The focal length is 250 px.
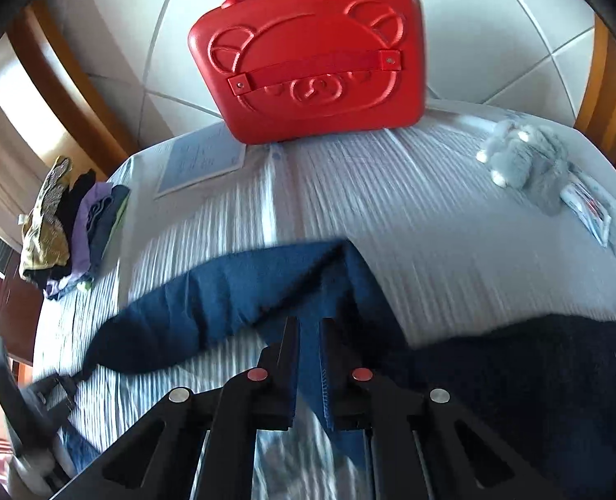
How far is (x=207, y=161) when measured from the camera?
0.384 m

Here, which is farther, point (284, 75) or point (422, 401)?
point (284, 75)

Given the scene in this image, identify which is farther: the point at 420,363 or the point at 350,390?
the point at 420,363

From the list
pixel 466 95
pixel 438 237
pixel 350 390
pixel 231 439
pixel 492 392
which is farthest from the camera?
pixel 466 95

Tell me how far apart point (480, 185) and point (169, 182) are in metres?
0.473

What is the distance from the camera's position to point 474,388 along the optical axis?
0.471ft

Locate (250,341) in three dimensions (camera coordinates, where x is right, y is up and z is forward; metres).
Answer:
(-0.053, -0.084, 0.220)

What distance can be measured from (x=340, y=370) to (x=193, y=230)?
0.292m

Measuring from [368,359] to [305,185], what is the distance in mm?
213

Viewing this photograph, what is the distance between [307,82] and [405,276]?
0.244m

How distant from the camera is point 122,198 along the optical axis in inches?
15.35

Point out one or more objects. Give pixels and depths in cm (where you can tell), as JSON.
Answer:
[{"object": "bed", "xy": [392, 195], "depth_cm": 27.0}, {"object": "small packet", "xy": [589, 211]}, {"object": "black knitted cloth", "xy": [536, 371]}, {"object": "red case", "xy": [310, 59], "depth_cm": 22.9}, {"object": "grey plush toy", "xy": [528, 162]}]

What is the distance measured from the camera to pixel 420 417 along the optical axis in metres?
0.060

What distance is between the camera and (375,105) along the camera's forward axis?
278 millimetres

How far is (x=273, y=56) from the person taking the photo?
225 mm

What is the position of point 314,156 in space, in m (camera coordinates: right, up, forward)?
(0.010, 0.127, 0.332)

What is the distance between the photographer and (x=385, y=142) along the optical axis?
31.8cm

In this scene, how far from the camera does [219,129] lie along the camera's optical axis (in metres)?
0.422
